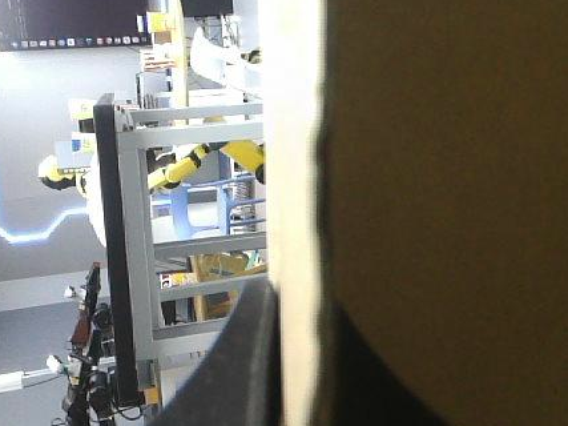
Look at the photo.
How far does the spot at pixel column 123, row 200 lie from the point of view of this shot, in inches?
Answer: 67.0 in
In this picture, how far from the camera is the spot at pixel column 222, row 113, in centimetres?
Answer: 248.0 cm
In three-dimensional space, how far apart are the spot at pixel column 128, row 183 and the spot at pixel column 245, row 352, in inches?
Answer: 65.2 in
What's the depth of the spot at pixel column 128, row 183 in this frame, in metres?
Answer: 1.696 m
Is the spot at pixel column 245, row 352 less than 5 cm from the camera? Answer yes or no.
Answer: No
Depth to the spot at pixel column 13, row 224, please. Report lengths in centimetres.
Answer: 604.4 cm
